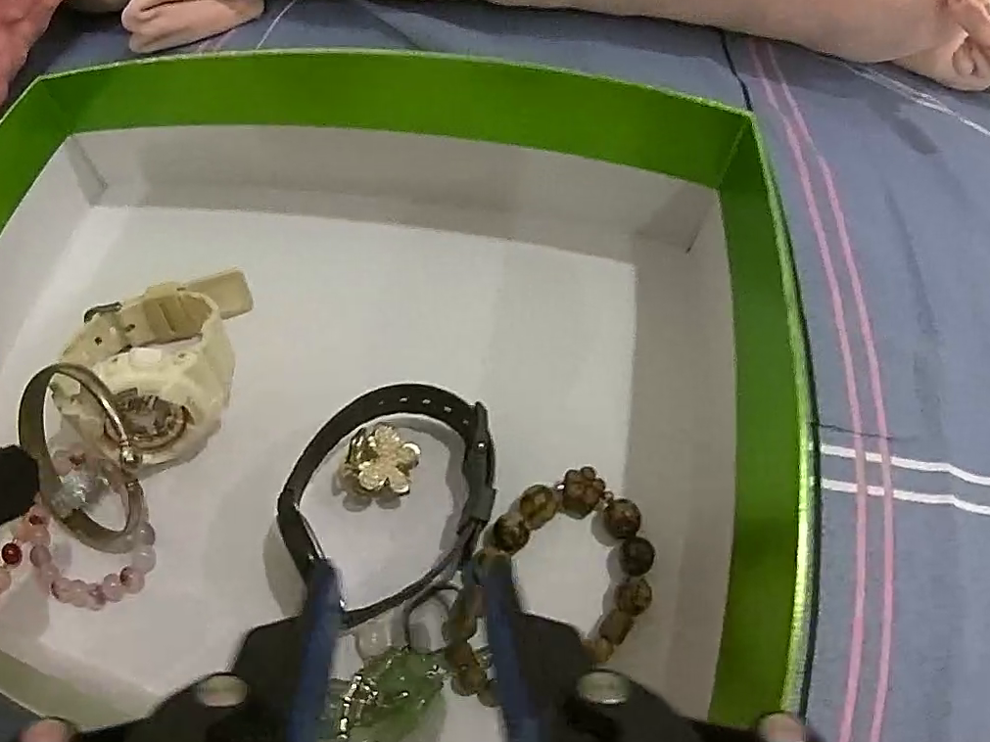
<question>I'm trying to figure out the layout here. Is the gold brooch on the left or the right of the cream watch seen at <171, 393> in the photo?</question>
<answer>right</answer>
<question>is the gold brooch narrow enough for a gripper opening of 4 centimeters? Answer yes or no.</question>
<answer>Yes.</answer>
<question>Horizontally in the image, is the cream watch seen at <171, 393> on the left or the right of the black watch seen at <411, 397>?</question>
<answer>left</answer>
